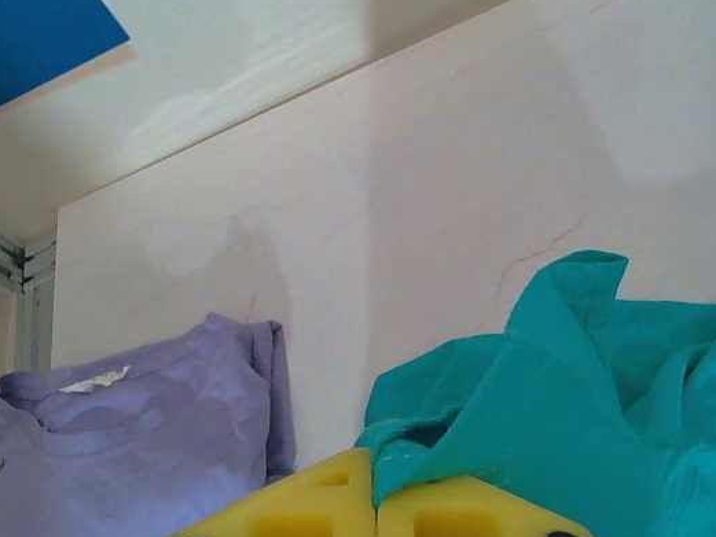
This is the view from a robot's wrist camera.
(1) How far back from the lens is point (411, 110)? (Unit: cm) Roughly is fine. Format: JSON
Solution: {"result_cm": 52}
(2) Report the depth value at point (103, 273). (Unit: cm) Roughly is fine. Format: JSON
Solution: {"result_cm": 53}
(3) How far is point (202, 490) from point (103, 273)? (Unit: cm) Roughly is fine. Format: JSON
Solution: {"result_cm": 28}
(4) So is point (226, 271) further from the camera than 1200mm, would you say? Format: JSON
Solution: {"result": false}
